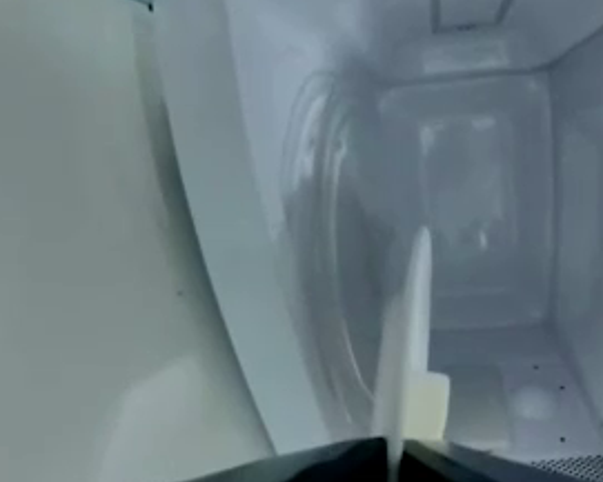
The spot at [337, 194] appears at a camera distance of 0.163m.
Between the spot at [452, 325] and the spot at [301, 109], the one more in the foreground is the spot at [301, 109].
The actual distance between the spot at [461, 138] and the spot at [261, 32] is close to 0.256m.
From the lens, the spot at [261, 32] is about 0.110m away.
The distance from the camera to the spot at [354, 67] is 0.205m.
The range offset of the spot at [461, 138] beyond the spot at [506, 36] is 0.082m.
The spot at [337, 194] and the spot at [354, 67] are 0.099m apart.
